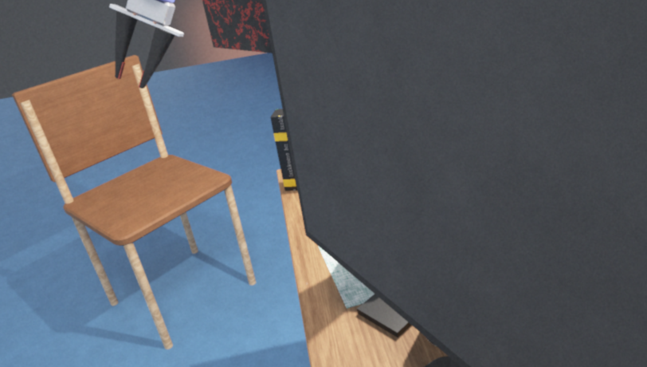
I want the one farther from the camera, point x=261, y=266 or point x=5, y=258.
point x=5, y=258

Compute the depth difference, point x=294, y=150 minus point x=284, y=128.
-394 mm

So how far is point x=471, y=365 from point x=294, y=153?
287 mm

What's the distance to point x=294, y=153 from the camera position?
567 mm

